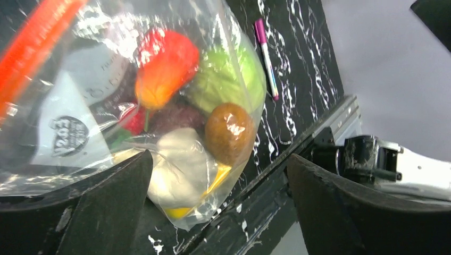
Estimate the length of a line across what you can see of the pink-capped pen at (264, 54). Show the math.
Physical span ≈ 14.2 cm
Opposite edges: (258, 20), (274, 100)
Span in pixels = √((274 - 258)² + (100 - 20)²) = 82 px
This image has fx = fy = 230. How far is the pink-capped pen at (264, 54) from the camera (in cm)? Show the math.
Depth = focal length × physical span / span in pixels = 230 × 14.2 / 82 = 39.8 cm
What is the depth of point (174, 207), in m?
0.223
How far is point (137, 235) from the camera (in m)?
0.256
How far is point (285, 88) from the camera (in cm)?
44.8
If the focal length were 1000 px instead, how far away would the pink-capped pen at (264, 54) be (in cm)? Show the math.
Depth = focal length × physical span / span in pixels = 1000 × 14.2 / 82 = 173.2 cm
